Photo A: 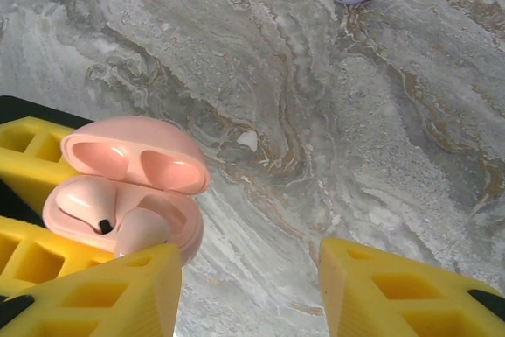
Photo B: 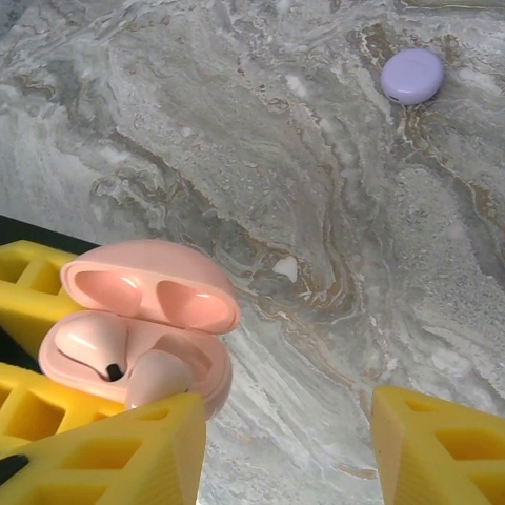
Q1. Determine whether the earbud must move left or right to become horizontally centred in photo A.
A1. Right

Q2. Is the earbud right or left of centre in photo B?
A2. Left

